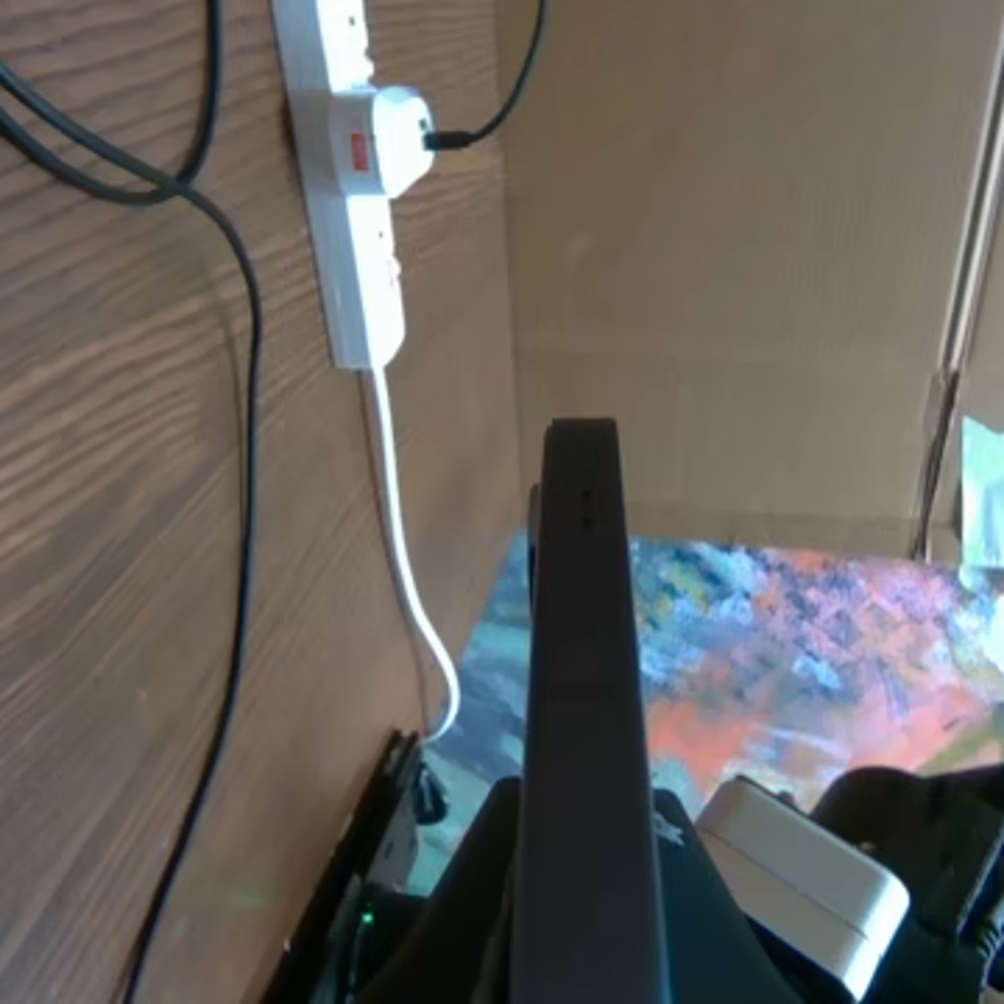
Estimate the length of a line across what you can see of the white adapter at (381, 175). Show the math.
True size ≈ 6.5 cm
Edge pixels: (305, 188), (429, 168)
Size in the image = √((429 − 305)² + (188 − 168)²) = 126 px
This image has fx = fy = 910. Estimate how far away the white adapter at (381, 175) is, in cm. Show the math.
Depth = focal length × true size ÷ size in the image = 910 × 6.5 ÷ 126 = 46.9 cm
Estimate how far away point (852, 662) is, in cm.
104.1
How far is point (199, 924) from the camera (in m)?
0.42
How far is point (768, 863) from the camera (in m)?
0.18
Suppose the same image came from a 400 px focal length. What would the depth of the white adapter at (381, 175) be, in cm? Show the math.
Depth = focal length × true size ÷ size in the image = 400 × 6.5 ÷ 126 = 20.6 cm
